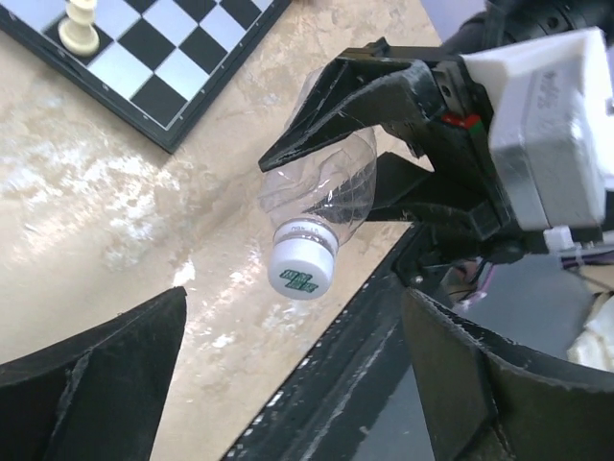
Question: If each had a box made to fit it snugly and you swapped their boxes, which would not fit in its new box, the bottle at (317,199) or the white cap at (301,266)?
Answer: the bottle

Question: Would swinging the camera left bring the chessboard at (167,57) closer to the middle of the image?
Answer: yes

Question: If only a small patch of counter is free, is the white cap at (301,266) the better one to put there rather than the bottle at (317,199)?
Answer: yes

